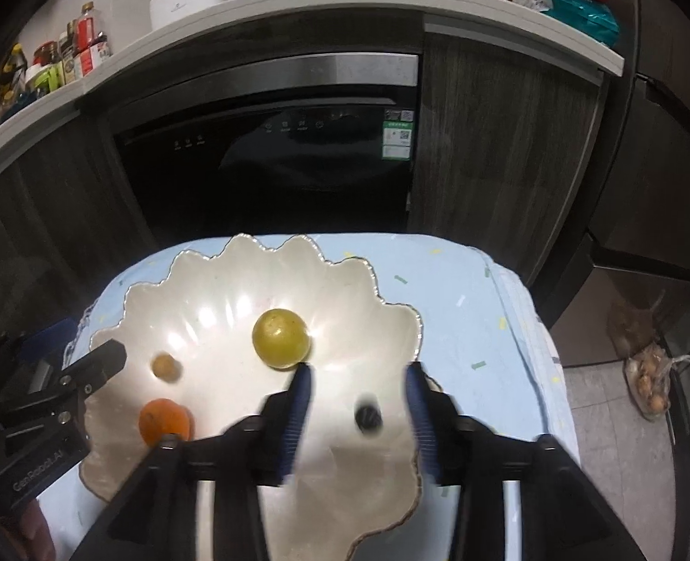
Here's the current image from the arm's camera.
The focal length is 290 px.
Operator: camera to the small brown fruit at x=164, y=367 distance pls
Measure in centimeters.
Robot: 20.9 cm
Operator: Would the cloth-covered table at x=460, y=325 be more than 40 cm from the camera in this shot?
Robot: No
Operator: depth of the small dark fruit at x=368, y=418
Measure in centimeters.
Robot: 18.6 cm
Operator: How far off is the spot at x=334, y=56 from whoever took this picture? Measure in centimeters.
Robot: 30.6 cm
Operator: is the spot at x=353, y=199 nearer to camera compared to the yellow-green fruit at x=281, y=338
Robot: No
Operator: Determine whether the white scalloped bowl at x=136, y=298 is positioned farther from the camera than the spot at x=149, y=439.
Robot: Yes
